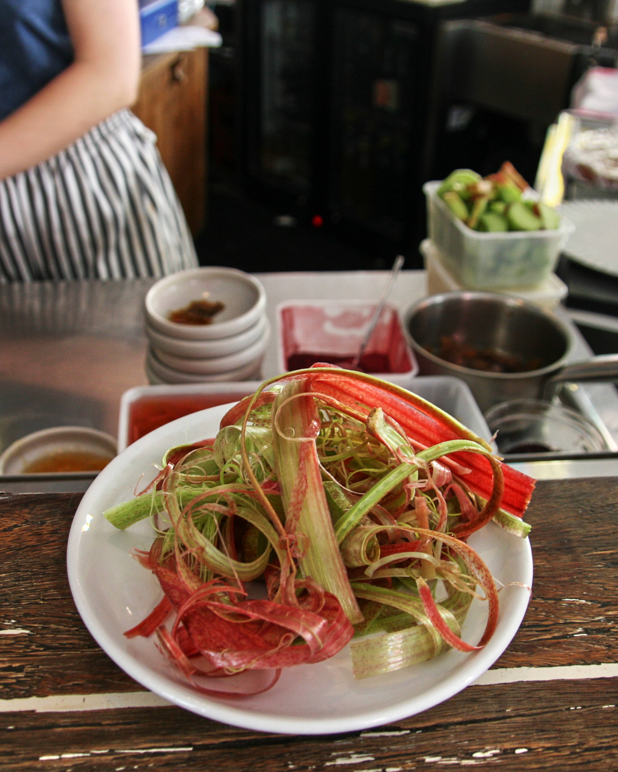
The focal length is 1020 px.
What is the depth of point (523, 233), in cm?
100.9
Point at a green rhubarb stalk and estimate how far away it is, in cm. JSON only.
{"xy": [309, 494], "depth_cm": 60.4}
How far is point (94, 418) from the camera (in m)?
0.92
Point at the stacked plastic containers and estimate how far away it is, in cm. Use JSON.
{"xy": [490, 255], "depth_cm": 101.8}
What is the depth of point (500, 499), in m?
0.63
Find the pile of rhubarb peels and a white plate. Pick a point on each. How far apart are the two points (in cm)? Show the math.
Pile of rhubarb peels: pixel (324, 532), depth ≈ 60.0 cm
White plate: pixel (299, 687), depth ≈ 57.5 cm
Offset in the image plane ≈ 8.5 cm
Depth offset = 60.0 - 57.5 = 2.5 cm
Total distance = sqrt(offset in the image plane^2 + depth offset^2) = sqrt(8.5^2 + 2.5^2) = 8.9 cm
